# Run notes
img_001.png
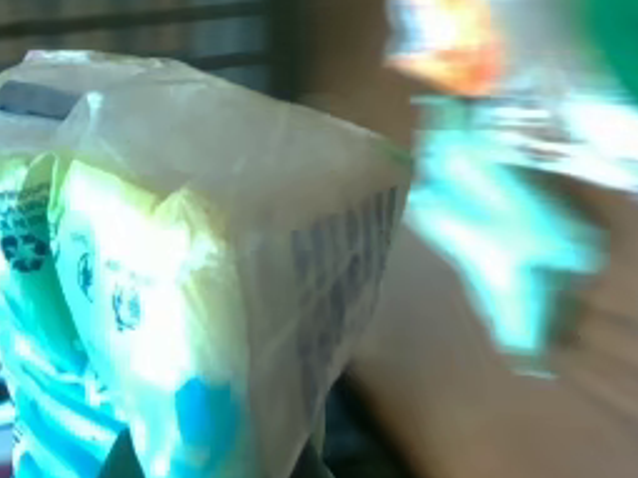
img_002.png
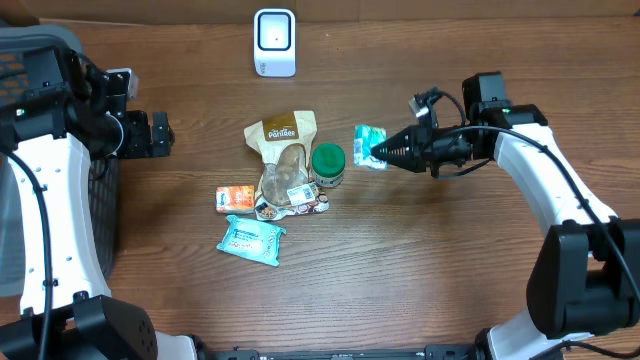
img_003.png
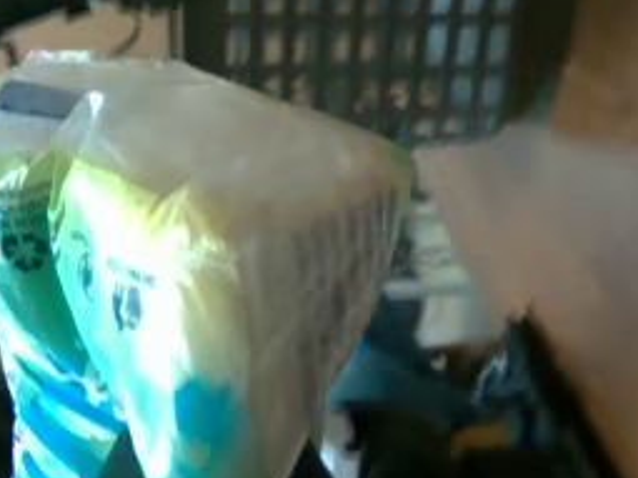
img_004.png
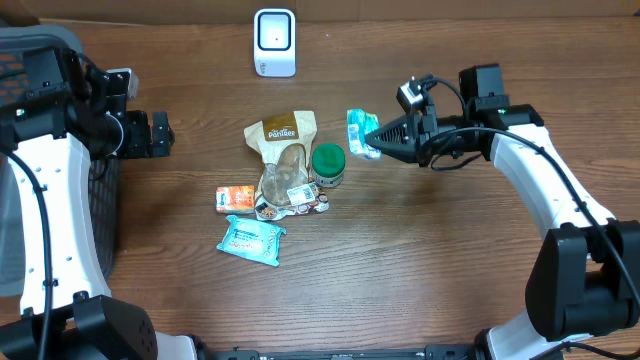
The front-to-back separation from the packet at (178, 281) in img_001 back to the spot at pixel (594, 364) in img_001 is 29 centimeters.
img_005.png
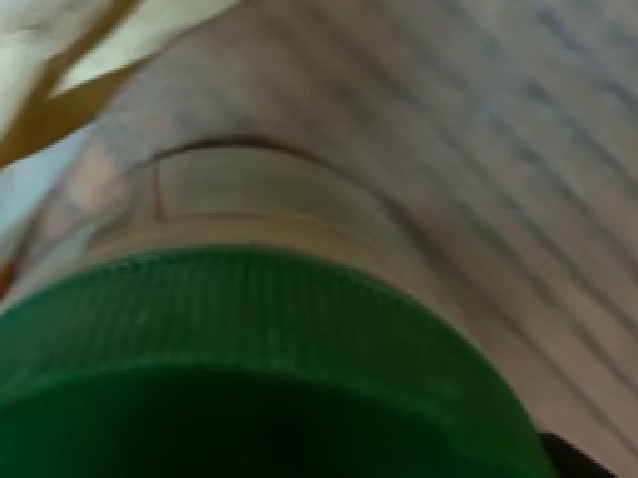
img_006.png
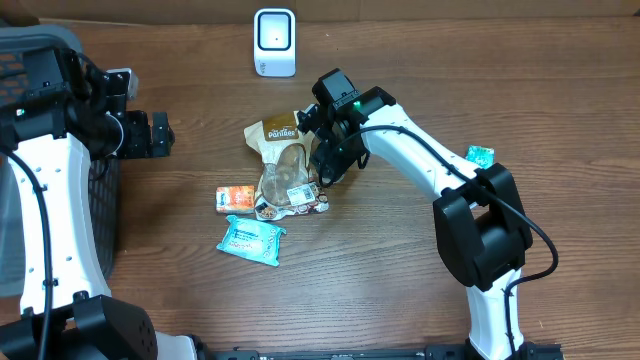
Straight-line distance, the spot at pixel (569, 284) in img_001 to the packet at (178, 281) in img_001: 32 centimeters.
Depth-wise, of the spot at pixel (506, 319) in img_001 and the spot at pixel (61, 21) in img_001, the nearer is the spot at pixel (506, 319) in img_001.
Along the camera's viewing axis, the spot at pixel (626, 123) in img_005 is 14 centimeters out.
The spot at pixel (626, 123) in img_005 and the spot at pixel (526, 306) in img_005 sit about 3 centimeters from each other.
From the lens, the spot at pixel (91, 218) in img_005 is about 14 centimeters away.
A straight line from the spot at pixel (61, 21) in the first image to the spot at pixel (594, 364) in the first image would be 38 centimeters long.
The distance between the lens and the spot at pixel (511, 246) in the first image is 36 centimeters.
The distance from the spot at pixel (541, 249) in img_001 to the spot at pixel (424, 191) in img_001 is 9 centimeters.
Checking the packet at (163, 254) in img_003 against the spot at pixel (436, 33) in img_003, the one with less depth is the packet at (163, 254) in img_003.
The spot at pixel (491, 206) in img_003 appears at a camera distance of 75 centimeters.
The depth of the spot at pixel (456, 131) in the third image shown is 60 centimeters.
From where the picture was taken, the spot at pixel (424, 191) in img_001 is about 41 centimeters away.
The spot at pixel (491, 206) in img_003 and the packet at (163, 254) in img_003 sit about 70 centimeters from each other.
